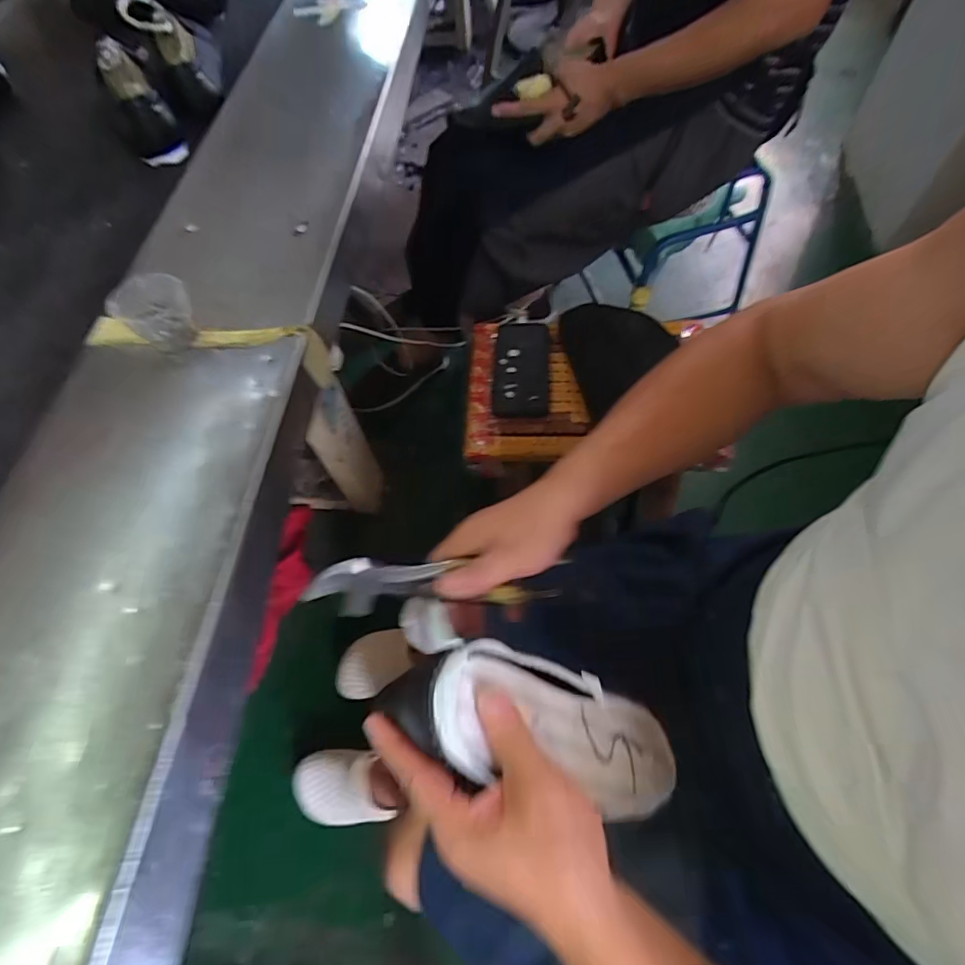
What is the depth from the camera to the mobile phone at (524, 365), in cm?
78.5
